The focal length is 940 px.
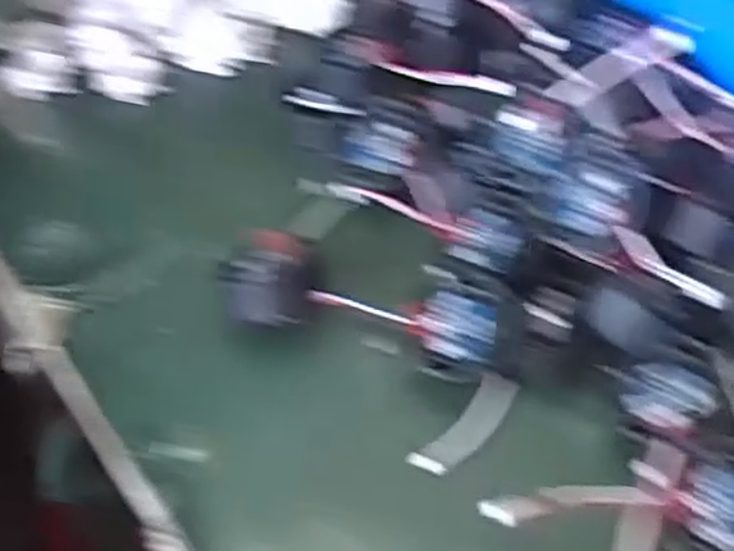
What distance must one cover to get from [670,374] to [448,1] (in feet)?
0.95

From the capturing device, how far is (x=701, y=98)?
51.7 centimetres

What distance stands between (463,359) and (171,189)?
257 millimetres

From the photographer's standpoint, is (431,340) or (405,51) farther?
(405,51)

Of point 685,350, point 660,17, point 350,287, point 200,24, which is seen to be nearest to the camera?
point 685,350

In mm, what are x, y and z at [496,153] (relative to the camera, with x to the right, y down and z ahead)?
(70, -67, 516)

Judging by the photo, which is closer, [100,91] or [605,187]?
[605,187]

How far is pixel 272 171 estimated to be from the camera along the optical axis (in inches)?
24.95

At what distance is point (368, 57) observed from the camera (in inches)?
22.78

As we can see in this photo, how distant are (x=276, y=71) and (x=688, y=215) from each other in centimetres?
30.0

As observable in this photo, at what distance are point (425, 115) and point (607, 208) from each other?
0.13m

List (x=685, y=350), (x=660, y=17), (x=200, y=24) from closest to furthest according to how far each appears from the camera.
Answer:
1. (x=685, y=350)
2. (x=660, y=17)
3. (x=200, y=24)

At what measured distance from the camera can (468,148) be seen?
1.733ft

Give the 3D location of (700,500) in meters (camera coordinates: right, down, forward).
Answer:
(0.135, 0.091, 0.385)

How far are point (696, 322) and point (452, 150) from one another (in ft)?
0.55

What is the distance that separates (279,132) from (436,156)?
149 millimetres

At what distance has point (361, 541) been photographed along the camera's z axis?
17.95 inches

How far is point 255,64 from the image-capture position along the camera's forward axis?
649 millimetres

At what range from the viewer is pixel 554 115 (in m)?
0.50

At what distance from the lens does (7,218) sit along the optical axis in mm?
567

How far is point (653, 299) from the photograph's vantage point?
444mm

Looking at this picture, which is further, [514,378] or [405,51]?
[405,51]

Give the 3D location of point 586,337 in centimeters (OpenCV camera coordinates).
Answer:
(10.4, 3.0, 45.2)
